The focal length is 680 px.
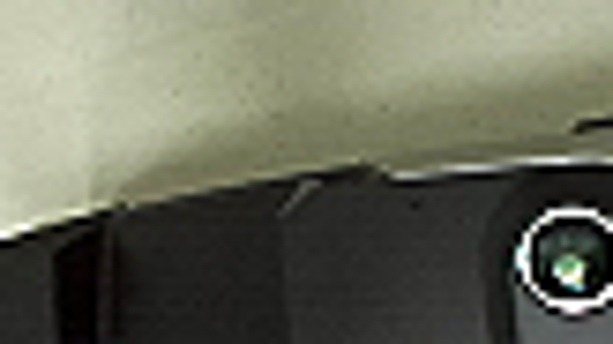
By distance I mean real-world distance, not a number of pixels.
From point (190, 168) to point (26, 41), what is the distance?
30.2 cm

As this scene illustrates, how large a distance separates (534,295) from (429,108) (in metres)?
0.35

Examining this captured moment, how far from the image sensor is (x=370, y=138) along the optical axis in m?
0.70

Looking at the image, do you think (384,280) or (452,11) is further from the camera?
(452,11)

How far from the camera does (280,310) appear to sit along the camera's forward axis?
0.46 metres

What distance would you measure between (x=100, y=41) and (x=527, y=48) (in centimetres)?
51.7

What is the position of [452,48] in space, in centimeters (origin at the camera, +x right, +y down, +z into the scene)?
(14.3, -12.1, 65.7)

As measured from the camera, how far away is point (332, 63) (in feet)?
2.37

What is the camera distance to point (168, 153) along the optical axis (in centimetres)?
82.5

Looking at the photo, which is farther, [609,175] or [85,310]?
[85,310]

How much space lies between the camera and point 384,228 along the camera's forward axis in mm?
392

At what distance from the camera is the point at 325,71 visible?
0.72 meters

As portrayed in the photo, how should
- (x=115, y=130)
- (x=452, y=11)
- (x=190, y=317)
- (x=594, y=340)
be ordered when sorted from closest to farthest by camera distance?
(x=594, y=340) < (x=190, y=317) < (x=452, y=11) < (x=115, y=130)

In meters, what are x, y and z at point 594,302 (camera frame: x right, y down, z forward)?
(0.145, 0.066, 0.322)

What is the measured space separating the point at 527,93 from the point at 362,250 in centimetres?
30.7

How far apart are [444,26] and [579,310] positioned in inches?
15.69

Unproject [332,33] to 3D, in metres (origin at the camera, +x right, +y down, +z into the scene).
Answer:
(0.030, -0.144, 0.722)

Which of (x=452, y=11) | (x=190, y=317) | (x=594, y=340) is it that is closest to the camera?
(x=594, y=340)

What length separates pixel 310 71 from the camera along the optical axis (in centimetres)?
73.4

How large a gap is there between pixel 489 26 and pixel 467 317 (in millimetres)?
367

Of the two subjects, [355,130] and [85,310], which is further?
[355,130]

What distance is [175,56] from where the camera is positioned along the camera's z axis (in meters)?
0.82

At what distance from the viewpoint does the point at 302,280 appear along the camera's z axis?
41.5 cm
